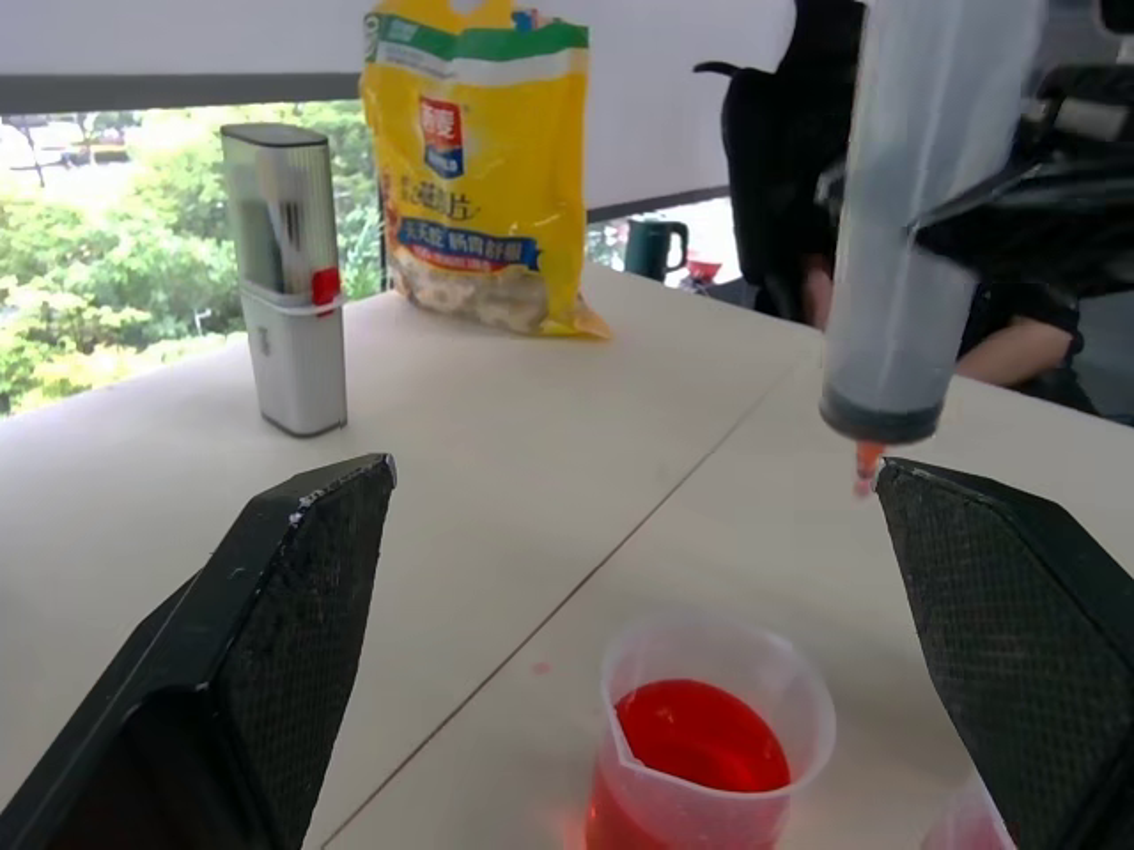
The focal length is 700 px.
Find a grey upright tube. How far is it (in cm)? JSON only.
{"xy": [289, 278], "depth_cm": 43.0}
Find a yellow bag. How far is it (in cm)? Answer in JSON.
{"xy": [475, 162], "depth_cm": 57.4}
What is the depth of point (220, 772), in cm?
5.9
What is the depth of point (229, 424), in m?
0.483
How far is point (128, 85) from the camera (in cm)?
61.5
